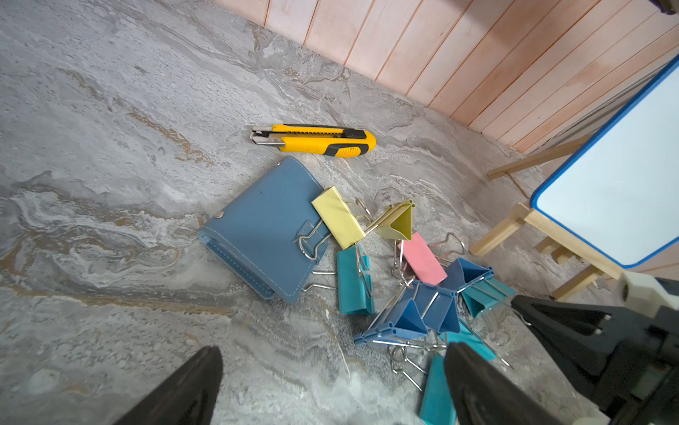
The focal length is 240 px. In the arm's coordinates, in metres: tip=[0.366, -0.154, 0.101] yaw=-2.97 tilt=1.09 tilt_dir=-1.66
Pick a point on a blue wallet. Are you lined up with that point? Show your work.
Blue wallet: pixel (253, 235)
Where the gripper would land if it went straight down: (275, 362)
Gap right in the image ≈ -0.032 m
Gap up in the image ≈ 0.072 m
Image right, in the arm's axes = (cos(yaw), sin(yaw)) = (cos(-2.97), sin(-2.97)) = (-0.985, -0.171)
Image up, in the arm's axes = (-sin(yaw), cos(yaw)) = (0.171, -0.985)
Move = gap right · image right + gap up · image up = -0.032 · (-0.985, -0.171) + 0.072 · (0.171, -0.985) = (0.044, -0.065) m
Target = tip + move = (0.366, -0.154) + (0.044, -0.065) = (0.410, -0.219) m
Length of the move = √(0.044² + (-0.065)²) = 0.078 m
Lined up (within 0.02 m)? 0.078 ≥ 0.02, so no
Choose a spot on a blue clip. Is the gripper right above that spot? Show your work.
Blue clip: pixel (354, 285)
Where the gripper would land if it went straight down: (275, 362)
Gap right in the image ≈ 0.052 m
Gap up in the image ≈ 0.051 m
Image right, in the arm's axes = (cos(yaw), sin(yaw)) = (cos(-2.97), sin(-2.97)) = (-0.985, -0.171)
Image up, in the arm's axes = (-sin(yaw), cos(yaw)) = (0.171, -0.985)
Move = gap right · image right + gap up · image up = 0.052 · (-0.985, -0.171) + 0.051 · (0.171, -0.985) = (-0.042, -0.059) m
Target = tip + move = (0.366, -0.154) + (-0.042, -0.059) = (0.324, -0.213) m
Length of the move = √((-0.042)² + (-0.059)²) = 0.072 m
Lined up (within 0.02 m)? 0.072 ≥ 0.02, so no
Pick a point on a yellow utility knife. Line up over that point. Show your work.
Yellow utility knife: pixel (340, 142)
Where the gripper would land if it went straight down: (275, 362)
Gap right in the image ≈ 0.041 m
Gap up in the image ≈ 0.198 m
Image right, in the arm's axes = (cos(yaw), sin(yaw)) = (cos(-2.97), sin(-2.97)) = (-0.985, -0.171)
Image up, in the arm's axes = (-sin(yaw), cos(yaw)) = (0.171, -0.985)
Move = gap right · image right + gap up · image up = 0.041 · (-0.985, -0.171) + 0.198 · (0.171, -0.985) = (-0.007, -0.202) m
Target = tip + move = (0.366, -0.154) + (-0.007, -0.202) = (0.359, -0.356) m
Length of the move = √((-0.007)² + (-0.202)²) = 0.202 m
Lined up before the move (within 0.02 m)? 0.202 ≥ 0.02, so no
